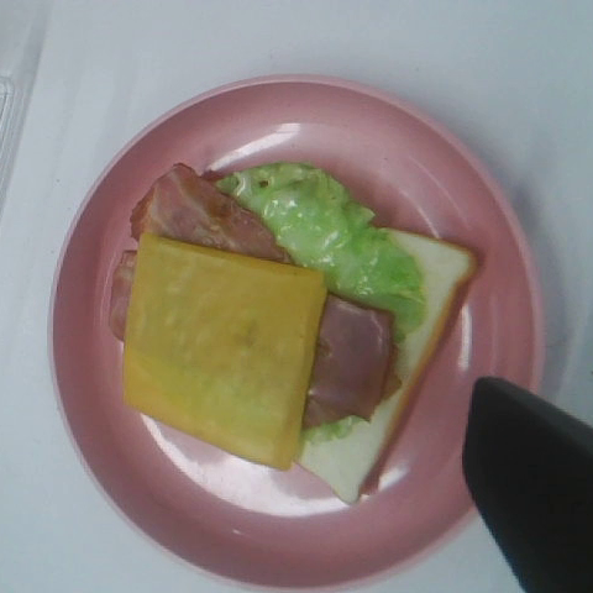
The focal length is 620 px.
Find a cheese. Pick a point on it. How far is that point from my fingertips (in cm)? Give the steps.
Where the fingertips would meet: at (212, 435), depth ≈ 12.0 cm
Cheese: at (220, 321), depth ≈ 26.0 cm
Ahead = object depth - fingertip depth = 26.0 - 12.0 = 14.0 cm
Right of the fingertips ≈ 0.4 cm
Down from the fingertips ≈ -1.2 cm
Straight-line distance = √(ahead² + right² + down²) = √(14.0² + 0.4² + (-1.2)²) = 14.1 cm
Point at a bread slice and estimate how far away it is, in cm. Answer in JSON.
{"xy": [341, 454], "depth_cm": 24.7}
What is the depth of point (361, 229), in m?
0.247
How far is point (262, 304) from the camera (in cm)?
25.1
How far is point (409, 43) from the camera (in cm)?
27.1
